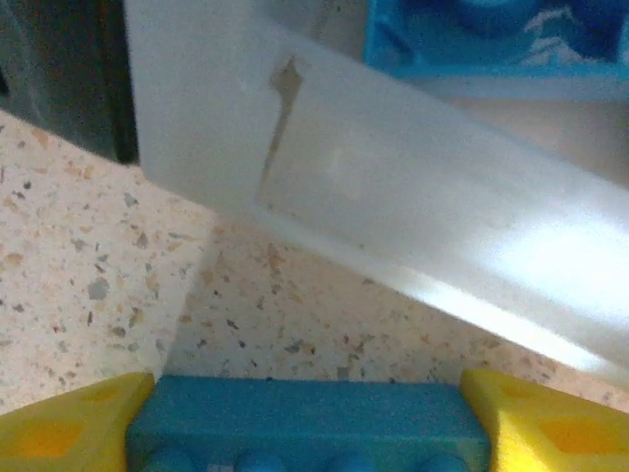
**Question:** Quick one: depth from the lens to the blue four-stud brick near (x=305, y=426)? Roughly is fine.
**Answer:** 8 cm

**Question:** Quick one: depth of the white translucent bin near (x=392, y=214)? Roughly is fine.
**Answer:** 5 cm

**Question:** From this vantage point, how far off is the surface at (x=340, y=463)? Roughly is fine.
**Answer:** 7 cm

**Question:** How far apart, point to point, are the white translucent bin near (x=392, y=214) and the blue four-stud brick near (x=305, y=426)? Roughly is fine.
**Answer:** 5 cm

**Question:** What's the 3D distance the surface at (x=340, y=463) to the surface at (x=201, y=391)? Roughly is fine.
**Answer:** 3 cm

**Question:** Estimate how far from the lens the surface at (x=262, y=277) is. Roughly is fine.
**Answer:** 9 cm

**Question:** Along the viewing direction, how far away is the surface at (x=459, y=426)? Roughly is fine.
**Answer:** 8 cm

